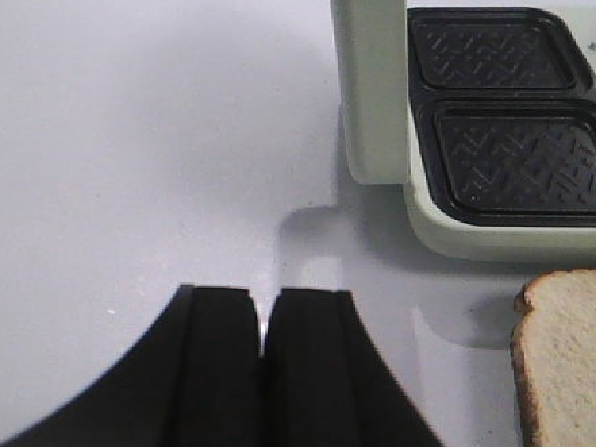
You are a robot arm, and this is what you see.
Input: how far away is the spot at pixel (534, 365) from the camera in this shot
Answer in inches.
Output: 13.8 inches, roughly.
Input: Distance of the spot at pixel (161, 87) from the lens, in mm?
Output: 569 millimetres, roughly.
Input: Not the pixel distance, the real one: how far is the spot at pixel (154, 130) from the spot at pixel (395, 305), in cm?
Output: 24.3 centimetres or so.
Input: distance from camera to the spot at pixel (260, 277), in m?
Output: It's about 0.430 metres away.
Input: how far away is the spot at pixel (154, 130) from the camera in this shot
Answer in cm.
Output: I'd say 52.9 centimetres.
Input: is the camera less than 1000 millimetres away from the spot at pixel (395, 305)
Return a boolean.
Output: True
